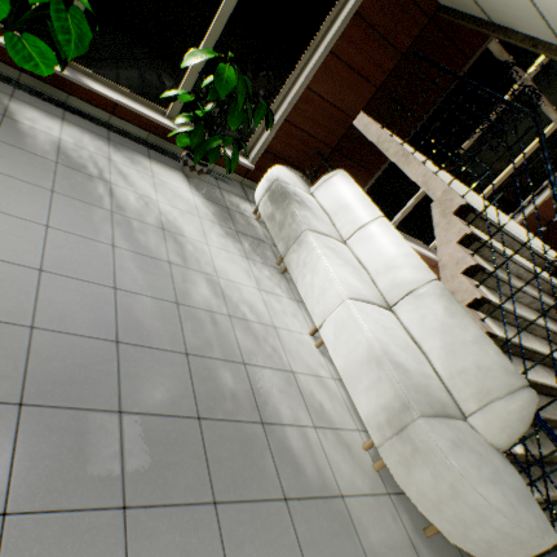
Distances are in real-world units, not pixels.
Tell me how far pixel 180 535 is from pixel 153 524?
147 millimetres

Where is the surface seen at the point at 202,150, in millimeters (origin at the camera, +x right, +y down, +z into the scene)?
(-890, -1476, 4684)

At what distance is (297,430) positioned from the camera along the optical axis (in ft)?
9.91

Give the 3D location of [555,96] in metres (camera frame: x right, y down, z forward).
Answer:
(4.63, -3.08, 7.18)

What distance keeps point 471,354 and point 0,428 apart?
3.29m

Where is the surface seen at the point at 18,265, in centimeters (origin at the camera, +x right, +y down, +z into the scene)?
(-167, -8, 256)

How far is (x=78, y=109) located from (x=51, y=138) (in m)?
1.00

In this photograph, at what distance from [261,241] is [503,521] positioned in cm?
348

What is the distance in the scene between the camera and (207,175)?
560cm

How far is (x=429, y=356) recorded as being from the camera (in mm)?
3694

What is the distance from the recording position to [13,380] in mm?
2027

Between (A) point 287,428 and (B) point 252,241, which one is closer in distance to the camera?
(A) point 287,428

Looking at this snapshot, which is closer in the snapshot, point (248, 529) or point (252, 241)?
point (248, 529)

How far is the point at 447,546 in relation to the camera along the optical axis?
3.10m

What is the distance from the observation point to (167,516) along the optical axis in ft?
6.64

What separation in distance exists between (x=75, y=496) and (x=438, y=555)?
2499 millimetres

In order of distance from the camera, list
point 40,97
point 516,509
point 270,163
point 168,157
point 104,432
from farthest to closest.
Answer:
1. point 270,163
2. point 168,157
3. point 40,97
4. point 516,509
5. point 104,432

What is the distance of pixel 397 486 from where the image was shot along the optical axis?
10.6 ft

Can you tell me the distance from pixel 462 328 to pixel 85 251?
3145mm

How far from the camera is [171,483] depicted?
2152 mm

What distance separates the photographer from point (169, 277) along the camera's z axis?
3.43m

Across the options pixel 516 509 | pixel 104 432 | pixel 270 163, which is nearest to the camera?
pixel 104 432

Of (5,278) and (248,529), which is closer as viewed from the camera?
(248,529)
